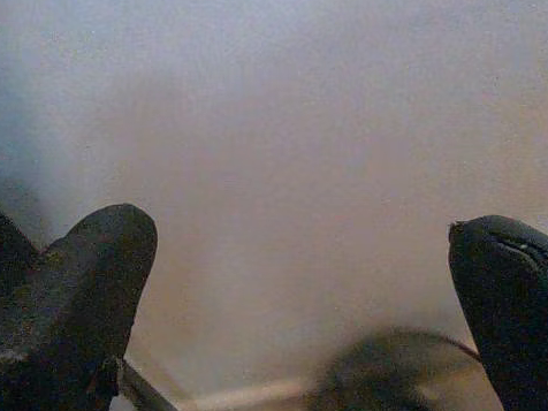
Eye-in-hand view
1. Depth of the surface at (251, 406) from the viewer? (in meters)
0.802 m
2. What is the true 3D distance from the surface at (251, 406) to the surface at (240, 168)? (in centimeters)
56.1 cm
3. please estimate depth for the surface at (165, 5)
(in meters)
0.268 m
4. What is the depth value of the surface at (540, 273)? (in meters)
0.074 m
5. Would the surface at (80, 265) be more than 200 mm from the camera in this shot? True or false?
false
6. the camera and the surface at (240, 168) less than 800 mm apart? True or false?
true
